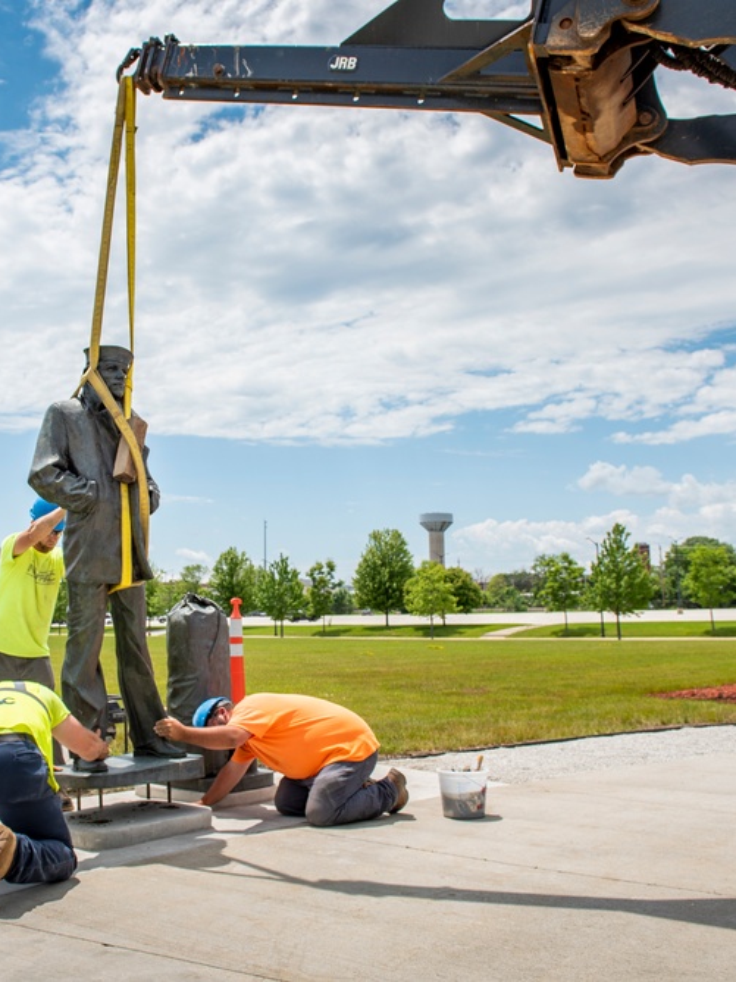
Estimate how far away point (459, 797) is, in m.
6.238
